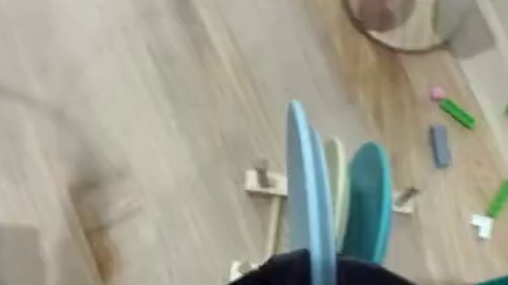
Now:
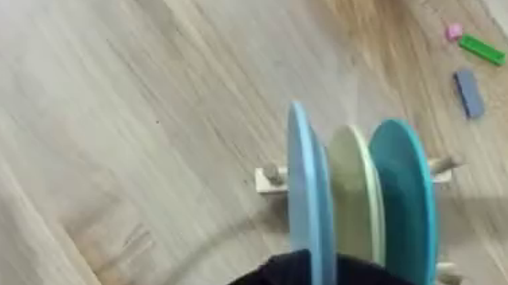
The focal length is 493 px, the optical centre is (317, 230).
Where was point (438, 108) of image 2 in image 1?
[413, 152]
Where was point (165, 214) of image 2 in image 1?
[161, 194]
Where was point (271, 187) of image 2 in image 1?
[258, 188]
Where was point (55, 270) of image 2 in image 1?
[51, 225]
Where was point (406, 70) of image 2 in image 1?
[391, 116]
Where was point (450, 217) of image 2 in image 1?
[406, 245]
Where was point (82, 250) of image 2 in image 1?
[80, 212]
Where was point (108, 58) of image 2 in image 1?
[143, 55]
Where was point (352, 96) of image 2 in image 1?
[342, 128]
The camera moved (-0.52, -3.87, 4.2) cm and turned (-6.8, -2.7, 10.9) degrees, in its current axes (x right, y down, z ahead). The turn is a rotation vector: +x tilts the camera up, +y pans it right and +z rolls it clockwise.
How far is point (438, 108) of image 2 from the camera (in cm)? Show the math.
Match in image 1: (413, 152)
Lens distortion: small
Without the rotation = (413, 152) rotated by (6.8, 2.7, -10.9) degrees = (417, 70)
Parallax in y = 70 − 108 = -38 px
Pixels from centre = 70 − 230 = -160 px
Depth = (focal length × move down − pixels from centre × move ahead) ÷ parallax = (493 × (-3.87) − (-160) × 4.2) ÷ (-38) = (-1907.91 − (-672)) ÷ (-38) = -1235.91 ÷ (-38) = 32.5 cm
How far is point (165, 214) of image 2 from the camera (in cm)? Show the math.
Match in image 1: (161, 194)
Lens distortion: small
Without the rotation = (161, 194) rotated by (6.8, 2.7, -10.9) degrees = (175, 164)
Parallax in y = 164 − 214 = -50 px
Pixels from centre = 164 − 230 = -66 px
Depth = (focal length × move down − pixels from centre × move ahead) ÷ parallax = (493 × (-3.87) − (-66) × 4.2) ÷ (-50) = (-1907.91 − (-277.2)) ÷ (-50) = -1630.71 ÷ (-50) = 32.6 cm
